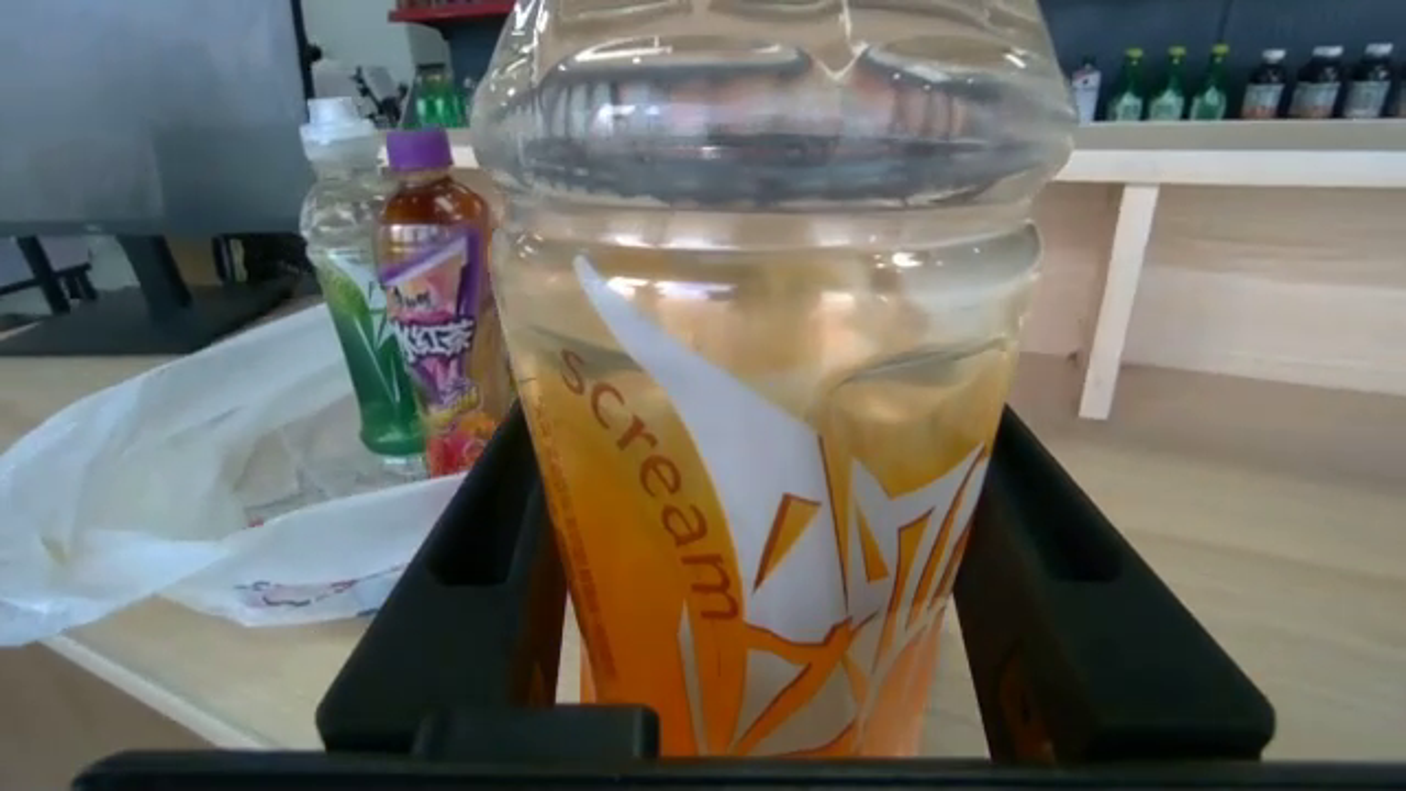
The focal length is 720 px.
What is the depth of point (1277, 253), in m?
0.473
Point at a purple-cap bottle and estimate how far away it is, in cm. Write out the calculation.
Location: (418, 146)
Edges: (387, 152), (448, 146)
Span in the image = √((448 - 387)² + (152 - 146)²) = 61 px
Physical span ≈ 2.8 cm
Distance from the camera = focal length × physical span / span in the image = 720 × 2.8 / 61 = 33.0 cm
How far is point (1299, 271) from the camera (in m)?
0.472
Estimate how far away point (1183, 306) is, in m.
0.513
